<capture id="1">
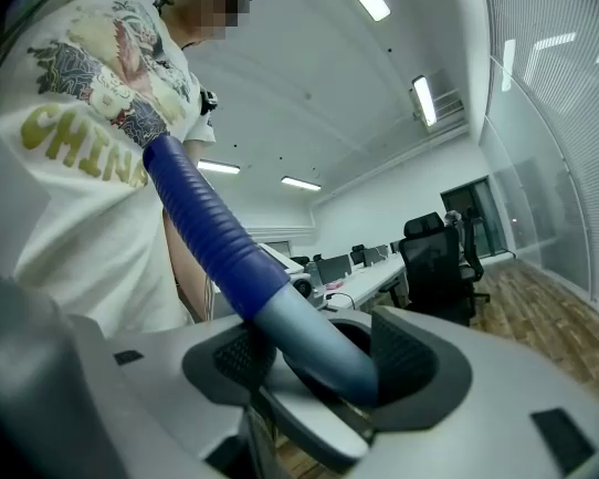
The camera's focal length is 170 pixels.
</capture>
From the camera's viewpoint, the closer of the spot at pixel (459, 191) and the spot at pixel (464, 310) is the spot at pixel (464, 310).
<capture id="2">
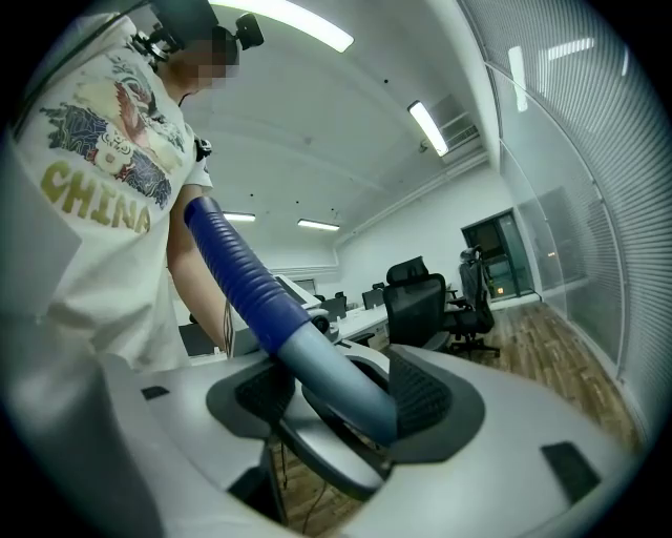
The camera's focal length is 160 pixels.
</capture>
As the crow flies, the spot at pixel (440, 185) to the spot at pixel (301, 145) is 3.20 meters.
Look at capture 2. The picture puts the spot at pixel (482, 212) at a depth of 2.65 meters.
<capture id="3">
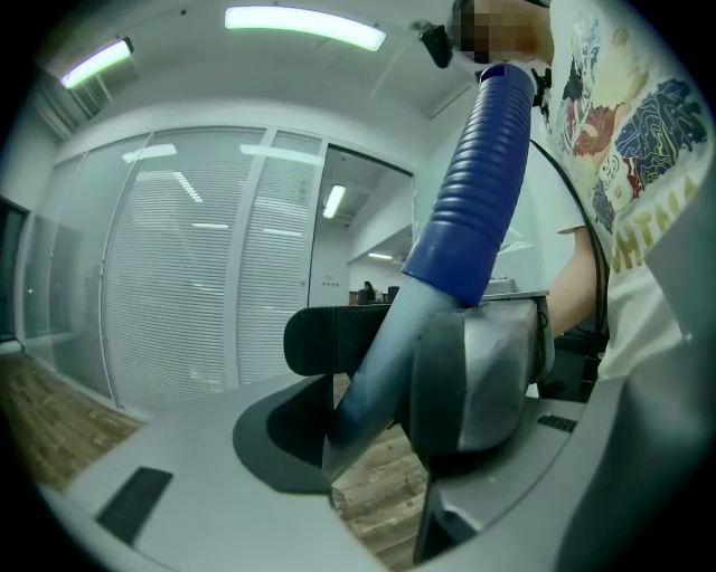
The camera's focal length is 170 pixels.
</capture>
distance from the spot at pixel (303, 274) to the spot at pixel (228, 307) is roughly 0.55 meters
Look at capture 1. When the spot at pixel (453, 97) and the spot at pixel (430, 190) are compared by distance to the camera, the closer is the spot at pixel (453, 97).
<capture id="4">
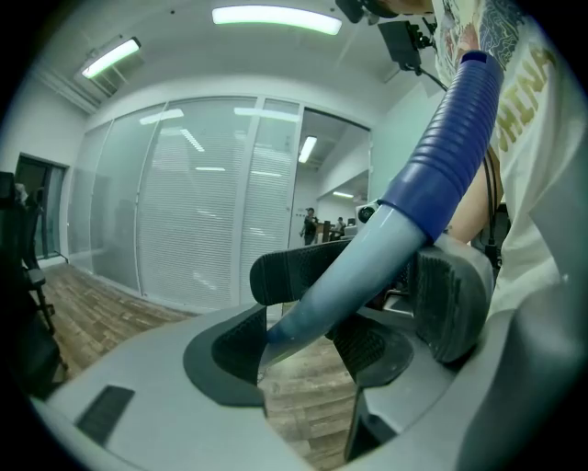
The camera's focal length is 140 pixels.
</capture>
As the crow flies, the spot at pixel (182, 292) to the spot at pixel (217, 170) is 1.38 meters.
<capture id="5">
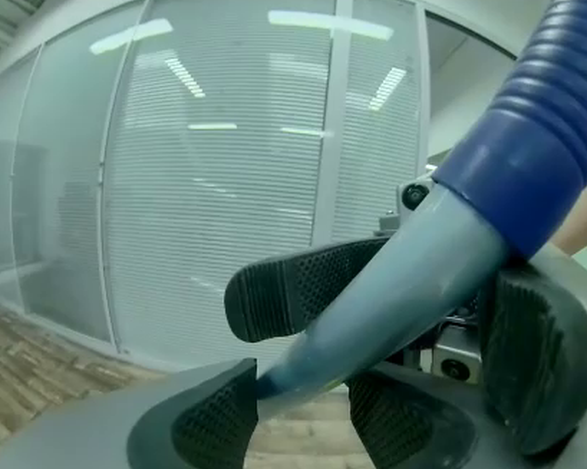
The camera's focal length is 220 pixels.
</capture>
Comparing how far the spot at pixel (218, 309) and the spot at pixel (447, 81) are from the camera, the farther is the spot at pixel (447, 81).
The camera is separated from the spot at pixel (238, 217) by 1.05 meters.
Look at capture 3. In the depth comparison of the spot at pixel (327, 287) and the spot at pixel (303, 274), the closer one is the spot at pixel (303, 274).
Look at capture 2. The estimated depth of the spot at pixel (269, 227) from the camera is 4.46 meters.
